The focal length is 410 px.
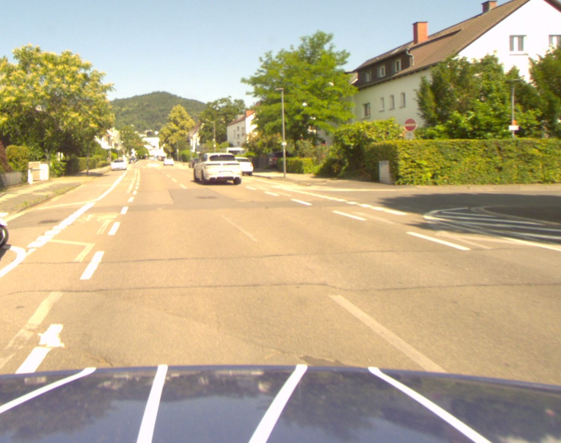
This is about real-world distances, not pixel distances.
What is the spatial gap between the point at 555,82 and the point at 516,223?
1426 cm

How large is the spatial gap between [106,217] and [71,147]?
24.3 metres

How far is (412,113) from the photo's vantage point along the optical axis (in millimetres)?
29282

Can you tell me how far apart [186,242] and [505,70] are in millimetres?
20599

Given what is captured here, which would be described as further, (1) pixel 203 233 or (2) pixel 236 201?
(2) pixel 236 201

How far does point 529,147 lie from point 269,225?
615 inches

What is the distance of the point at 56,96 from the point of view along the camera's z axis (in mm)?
27719

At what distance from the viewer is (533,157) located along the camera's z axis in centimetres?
2126

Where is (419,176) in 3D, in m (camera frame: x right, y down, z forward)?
(5.68, -2.08, 20.26)

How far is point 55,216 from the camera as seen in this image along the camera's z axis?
10.9 meters

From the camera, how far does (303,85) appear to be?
32796 millimetres

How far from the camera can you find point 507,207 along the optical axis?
51.3ft

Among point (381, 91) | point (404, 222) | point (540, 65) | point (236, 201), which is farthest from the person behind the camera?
point (381, 91)

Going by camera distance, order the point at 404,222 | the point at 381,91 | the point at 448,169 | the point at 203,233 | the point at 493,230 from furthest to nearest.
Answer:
1. the point at 381,91
2. the point at 448,169
3. the point at 404,222
4. the point at 493,230
5. the point at 203,233

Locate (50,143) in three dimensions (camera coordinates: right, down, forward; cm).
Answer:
(-1760, -574, 2797)

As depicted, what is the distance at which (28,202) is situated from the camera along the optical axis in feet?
46.0

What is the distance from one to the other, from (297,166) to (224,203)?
17607 millimetres

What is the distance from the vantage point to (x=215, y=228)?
31.5 feet

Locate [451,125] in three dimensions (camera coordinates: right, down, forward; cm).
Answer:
(774, -478, 2241)

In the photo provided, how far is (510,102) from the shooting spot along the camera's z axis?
22.1m

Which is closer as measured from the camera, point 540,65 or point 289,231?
point 289,231

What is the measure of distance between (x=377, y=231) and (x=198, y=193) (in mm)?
10780
